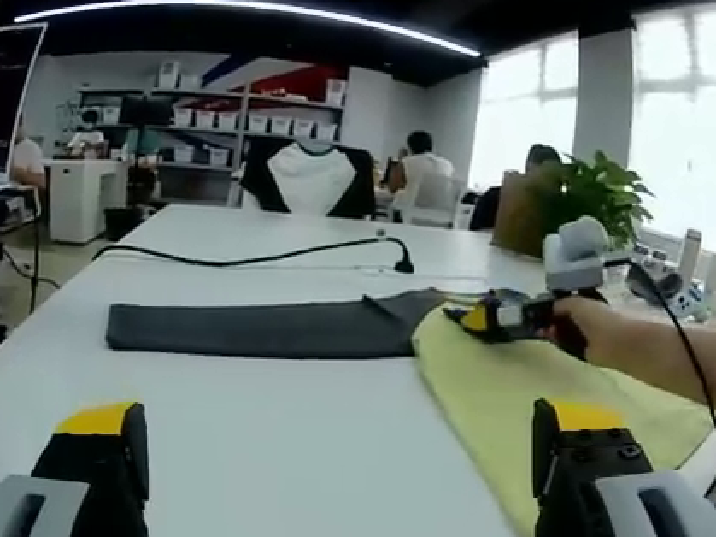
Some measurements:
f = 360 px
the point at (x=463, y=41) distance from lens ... 3.622 m
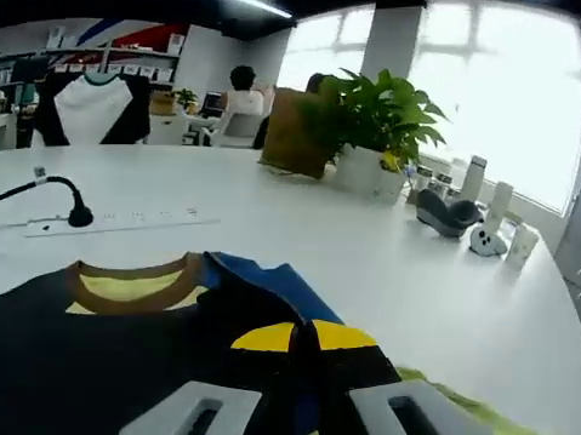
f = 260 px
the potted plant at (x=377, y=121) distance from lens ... 0.581 m
